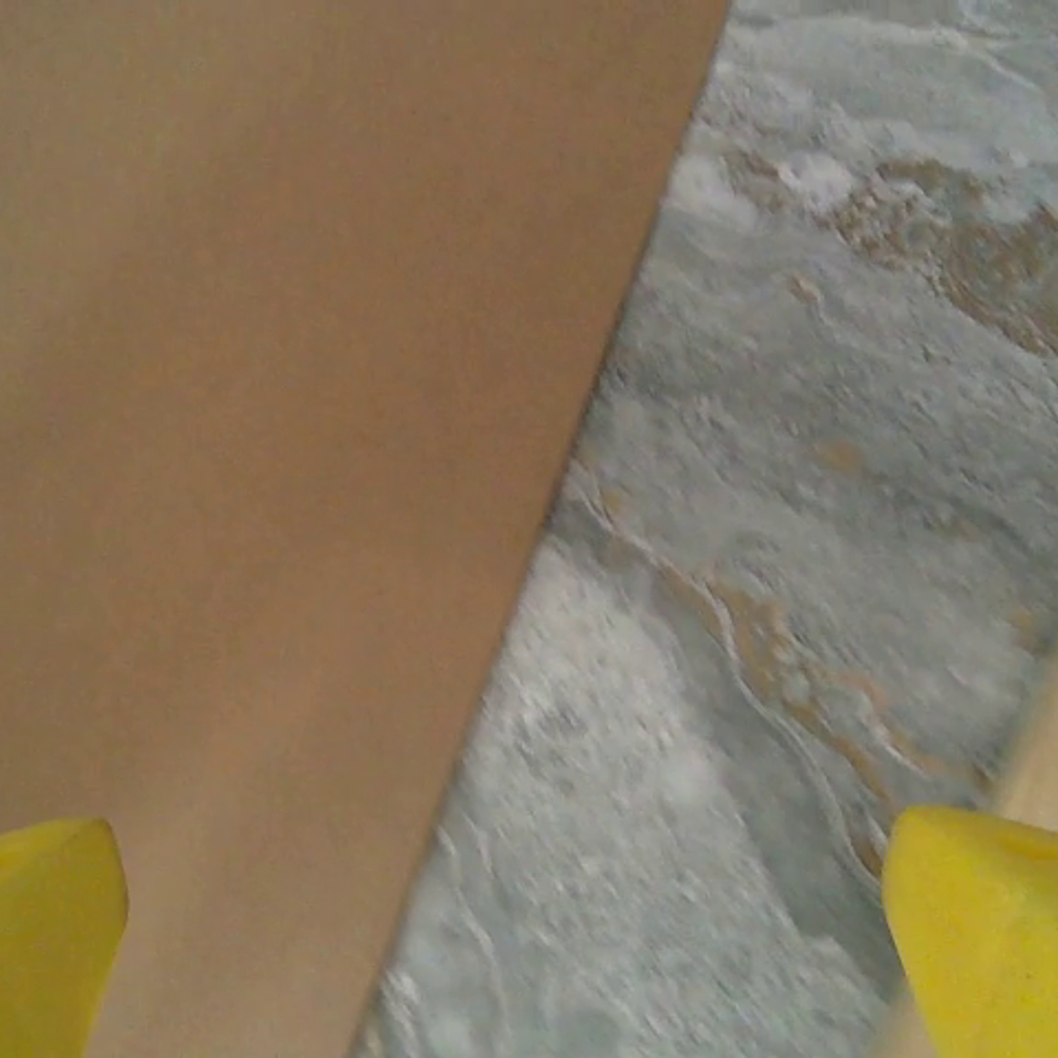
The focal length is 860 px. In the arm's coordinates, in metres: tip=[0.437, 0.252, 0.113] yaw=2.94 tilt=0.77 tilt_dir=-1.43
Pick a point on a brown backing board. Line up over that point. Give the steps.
Brown backing board: at (199, 309)
Going straight down, the gripper lands at: (639, 812)
Offset right in the image: about -0.109 m
Offset up in the image: about 0.131 m
Image right, in the arm's axes = (cos(yaw), sin(yaw)) = (cos(2.94), sin(2.94)) = (-0.980, 0.200)
Image up, in the arm's axes = (-sin(yaw), cos(yaw)) = (-0.200, -0.980)
Move = offset right * image right + offset up * image up = -0.109 * (-0.980, 0.200) + 0.131 * (-0.200, -0.980) = (0.081, -0.150) m
Target = tip + move = (0.437, 0.252) + (0.081, -0.150) = (0.518, 0.102) m
Distance to move = sqrt(0.081^2 + (-0.150)^2) = 0.170 m
Lined up before moving (within 0.02 m)? 0.170 >= 0.02, so no
